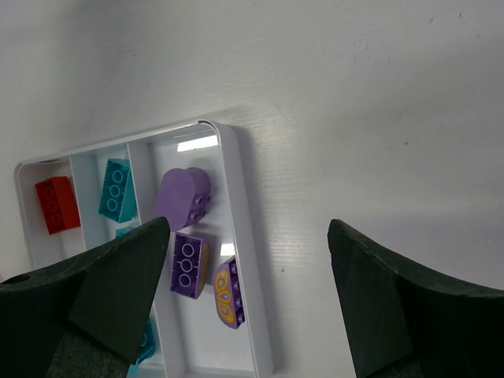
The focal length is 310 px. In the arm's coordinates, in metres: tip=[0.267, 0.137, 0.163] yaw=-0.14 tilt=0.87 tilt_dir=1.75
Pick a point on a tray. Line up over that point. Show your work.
Tray: at (197, 346)
Going straight down, the gripper lands at: (310, 197)
Gap right in the picture ≈ -0.123 m
Gap up in the picture ≈ -0.171 m
Picture right, in the arm's axes = (cos(yaw), sin(yaw)) = (cos(-0.14), sin(-0.14)) = (0.990, -0.140)
Picture up, in the arm's axes = (-sin(yaw), cos(yaw)) = (0.140, 0.990)
Move = gap right * picture right + gap up * picture up = -0.123 * (0.990, -0.140) + (-0.171) * (0.140, 0.990) = (-0.146, -0.152) m
New position = tip + move = (0.267, 0.137) + (-0.146, -0.152) = (0.121, -0.015) m
Length of the move = sqrt((-0.146)^2 + (-0.152)^2) = 0.211 m
Lined up to begin with (within 0.02 m)? 0.211 >= 0.02, so no
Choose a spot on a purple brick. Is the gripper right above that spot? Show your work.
Purple brick: at (191, 255)
Going straight down, the gripper lands at: (310, 197)
Gap right in the picture ≈ -0.112 m
Gap up in the picture ≈ -0.059 m
Picture right, in the arm's axes = (cos(yaw), sin(yaw)) = (cos(-0.14), sin(-0.14)) = (0.990, -0.140)
Picture up, in the arm's axes = (-sin(yaw), cos(yaw)) = (0.140, 0.990)
Move = gap right * picture right + gap up * picture up = -0.112 * (0.990, -0.140) + (-0.059) * (0.140, 0.990) = (-0.119, -0.043) m
New position = tip + move = (0.267, 0.137) + (-0.119, -0.043) = (0.148, 0.094) m
Length of the move = sqrt((-0.119)^2 + (-0.043)^2) = 0.127 m
Lined up (within 0.02 m)? 0.127 >= 0.02, so no
